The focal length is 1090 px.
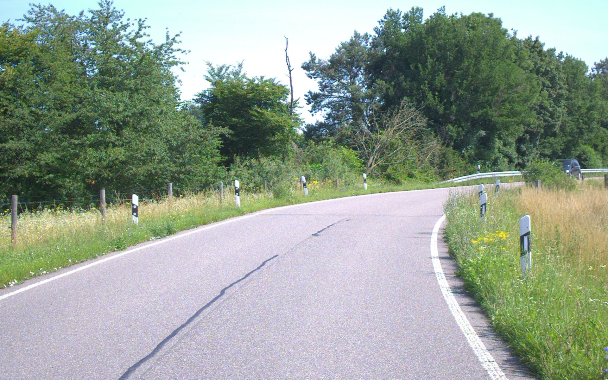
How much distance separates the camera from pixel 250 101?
59361 millimetres

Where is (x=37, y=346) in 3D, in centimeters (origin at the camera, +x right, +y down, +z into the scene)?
(-234, 141, 957)

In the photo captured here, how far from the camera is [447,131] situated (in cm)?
7659

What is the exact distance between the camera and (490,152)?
3080 inches

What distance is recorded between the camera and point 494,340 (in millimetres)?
9832

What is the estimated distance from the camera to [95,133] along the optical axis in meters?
56.3

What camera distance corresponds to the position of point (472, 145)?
77.2 meters

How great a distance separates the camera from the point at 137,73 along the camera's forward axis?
51953mm

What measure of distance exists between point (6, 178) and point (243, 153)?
15038mm

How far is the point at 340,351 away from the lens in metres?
9.21

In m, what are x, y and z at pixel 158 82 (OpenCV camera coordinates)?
(-6.88, -4.94, 51.97)

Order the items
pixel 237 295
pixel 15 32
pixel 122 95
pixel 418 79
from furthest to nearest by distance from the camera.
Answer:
pixel 418 79, pixel 15 32, pixel 122 95, pixel 237 295

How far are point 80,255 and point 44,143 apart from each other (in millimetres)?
34962

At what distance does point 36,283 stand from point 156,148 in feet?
119

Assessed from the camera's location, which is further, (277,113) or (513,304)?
(277,113)

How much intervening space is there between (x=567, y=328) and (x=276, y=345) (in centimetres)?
246

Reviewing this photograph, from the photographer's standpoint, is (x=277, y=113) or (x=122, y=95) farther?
(x=277, y=113)

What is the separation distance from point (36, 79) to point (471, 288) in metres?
38.7

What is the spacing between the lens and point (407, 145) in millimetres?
69474

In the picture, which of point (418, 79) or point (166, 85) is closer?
point (166, 85)

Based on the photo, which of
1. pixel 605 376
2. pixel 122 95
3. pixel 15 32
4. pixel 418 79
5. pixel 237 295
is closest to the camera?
pixel 605 376

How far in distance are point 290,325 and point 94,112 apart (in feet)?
136

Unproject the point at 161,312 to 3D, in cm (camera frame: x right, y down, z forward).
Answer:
(-150, 134, 1157)
